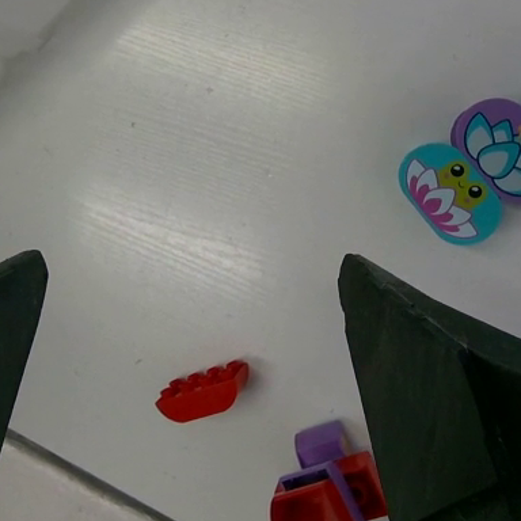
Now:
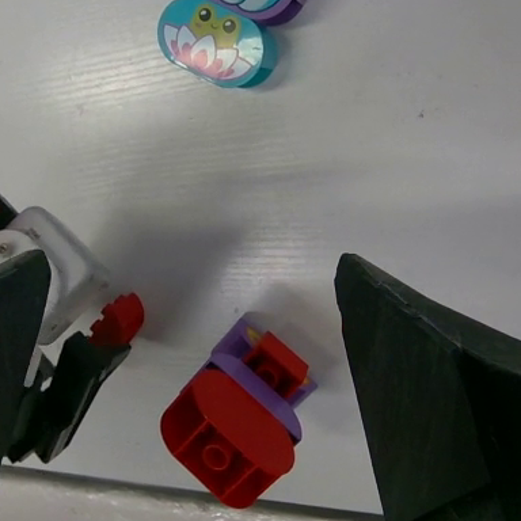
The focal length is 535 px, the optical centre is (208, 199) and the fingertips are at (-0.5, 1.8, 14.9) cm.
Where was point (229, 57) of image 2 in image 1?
[461, 217]
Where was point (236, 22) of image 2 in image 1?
[483, 192]
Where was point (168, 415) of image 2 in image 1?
[278, 506]
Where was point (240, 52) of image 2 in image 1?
[474, 218]
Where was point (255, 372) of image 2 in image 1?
[349, 486]
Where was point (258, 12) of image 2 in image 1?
[508, 194]
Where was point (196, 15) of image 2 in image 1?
[448, 166]
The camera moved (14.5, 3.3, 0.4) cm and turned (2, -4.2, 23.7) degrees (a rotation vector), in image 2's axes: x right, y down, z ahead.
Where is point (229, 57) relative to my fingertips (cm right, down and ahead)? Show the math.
Same point in image 1: (461, 217)
Lens distortion: small
With the camera's turn undone = (461, 217) rotated by (-2, 4.2, -23.7) degrees = (498, 121)
Parallax in x = 498 - 229 = 269 px
Pixels from centre = 498 - 208 = 290 px
Depth = (focal length * move right - pixels from centre * move ahead) / parallax = (535 * 14.5 - 290 * 0.4) / 269 = (7757.5 - 116) / 269 = 7641.5 / 269 = 28.4 cm
Right of the camera = (x - centre x) * depth / focal length = (229 - 208) * 28.4 / 535 = 1.1 cm
Down from the camera = (y - centre y) * depth / focal length = (57 - 199) * 28.4 / 535 = -7.5 cm
From the fingertips = (right, down, depth) - fingertips = (1.1, -7.5, 28.4) - (-0.5, 1.8, 14.9) = (1.6, -9.3, 13.5) cm
Would closing now pinch that exact spot? no
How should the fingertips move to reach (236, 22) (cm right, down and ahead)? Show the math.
Same point in image 1: (483, 192)
Lens distortion: small
With the camera's turn undone = (483, 192) rotated by (-2, 4.2, -23.7) degrees = (509, 88)
Parallax in x = 509 - 236 = 273 px
Pixels from centre = 509 - 208 = 301 px
Depth = (focal length * move right - pixels from centre * move ahead) / parallax = (535 * 14.5 - 301 * 0.4) / 273 = (7757.5 - 120.4) / 273 = 7637.1 / 273 = 28.0 cm
Right of the camera = (x - centre x) * depth / focal length = (236 - 208) * 28.0 / 535 = 1.5 cm
Down from the camera = (y - centre y) * depth / focal length = (22 - 199) * 28.0 / 535 = -9.3 cm
From the fingertips = (right, down, depth) - fingertips = (1.5, -9.3, 28.0) - (-0.5, 1.8, 14.9) = (2.0, -11.1, 13.1) cm
Would closing now pinch that exact spot? no
